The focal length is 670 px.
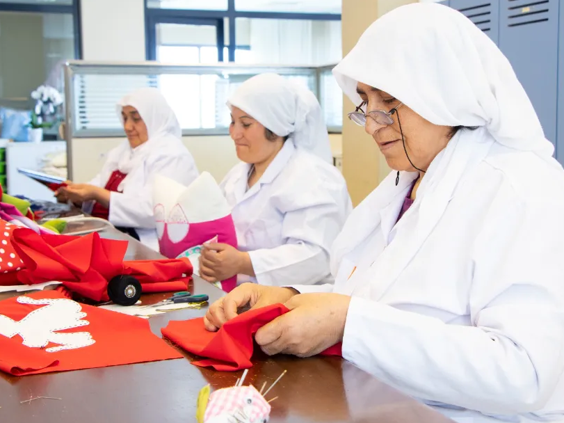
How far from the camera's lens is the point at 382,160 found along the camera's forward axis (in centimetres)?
443

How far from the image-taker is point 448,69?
1234 mm

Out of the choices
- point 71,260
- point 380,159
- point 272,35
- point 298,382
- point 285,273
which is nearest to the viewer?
point 298,382

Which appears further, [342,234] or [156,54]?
[156,54]

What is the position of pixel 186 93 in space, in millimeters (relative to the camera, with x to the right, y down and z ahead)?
(-730, -903, 5090)

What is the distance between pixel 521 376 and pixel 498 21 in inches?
115

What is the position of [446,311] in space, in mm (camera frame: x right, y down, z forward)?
(294, 179, 1206)

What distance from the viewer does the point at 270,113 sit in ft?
8.52

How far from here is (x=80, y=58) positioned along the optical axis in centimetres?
785

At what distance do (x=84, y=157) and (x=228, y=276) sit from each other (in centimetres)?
286

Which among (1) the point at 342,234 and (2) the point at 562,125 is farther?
(2) the point at 562,125

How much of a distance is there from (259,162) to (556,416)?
1720mm

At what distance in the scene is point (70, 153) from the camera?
4.76 metres

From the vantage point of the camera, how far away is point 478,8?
12.1 ft

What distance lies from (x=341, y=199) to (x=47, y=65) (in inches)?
253

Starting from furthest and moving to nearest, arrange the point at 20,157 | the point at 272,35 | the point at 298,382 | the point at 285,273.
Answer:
the point at 272,35 → the point at 20,157 → the point at 285,273 → the point at 298,382

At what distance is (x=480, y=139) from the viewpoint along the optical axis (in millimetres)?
1282

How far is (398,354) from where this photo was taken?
3.63ft

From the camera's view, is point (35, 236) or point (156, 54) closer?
point (35, 236)

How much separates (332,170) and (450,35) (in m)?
1.37

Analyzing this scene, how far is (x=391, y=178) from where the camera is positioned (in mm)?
1548

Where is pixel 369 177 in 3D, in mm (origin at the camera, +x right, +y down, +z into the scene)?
(583, -225, 4463)

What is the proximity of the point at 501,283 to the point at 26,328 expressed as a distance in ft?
2.65
